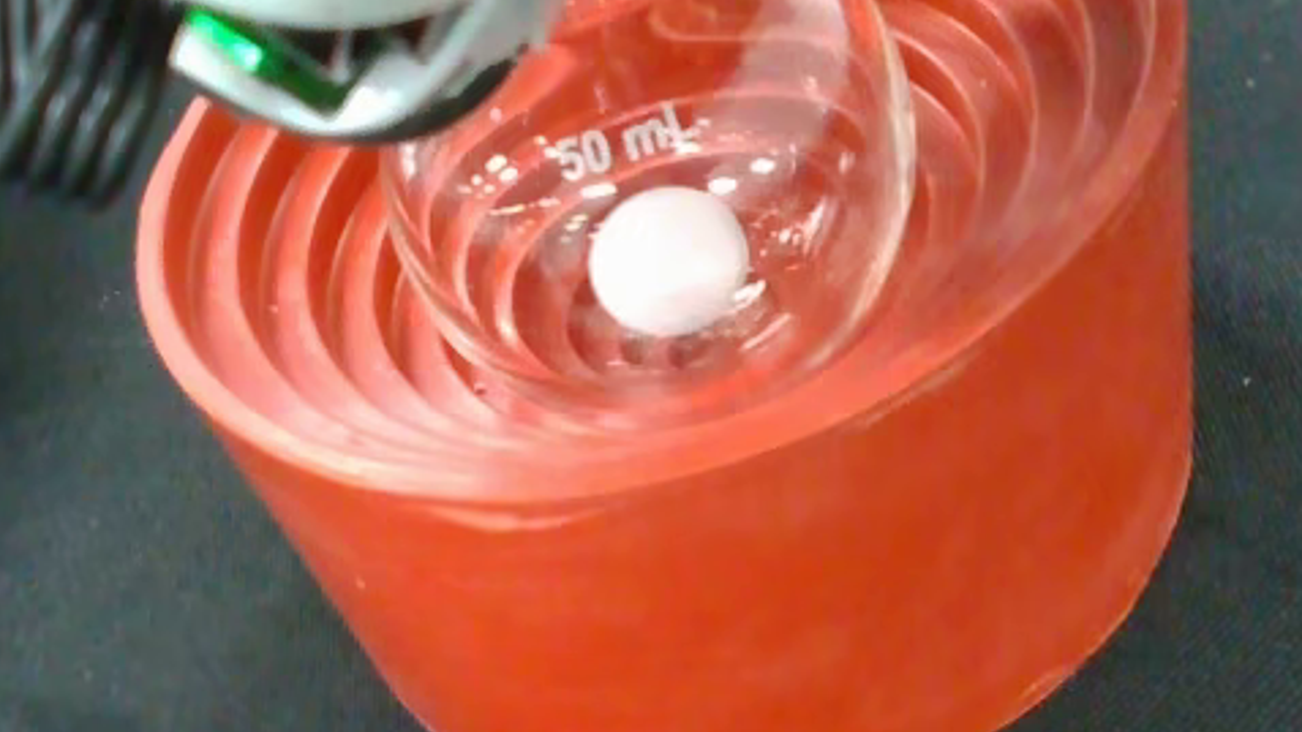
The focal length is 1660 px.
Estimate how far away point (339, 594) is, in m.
0.157
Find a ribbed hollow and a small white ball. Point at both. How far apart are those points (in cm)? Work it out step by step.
Ribbed hollow: at (783, 518), depth ≈ 12.3 cm
Small white ball: at (665, 254), depth ≈ 14.2 cm
Offset across the image ≈ 2.4 cm
Depth offset = 14.2 − 12.3 = 1.9 cm
Straight-line distance = √(offset across the image² + depth offset²) = √(2.4² + 1.9²) = 3.1 cm
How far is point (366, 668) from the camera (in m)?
0.181
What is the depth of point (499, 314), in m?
0.150
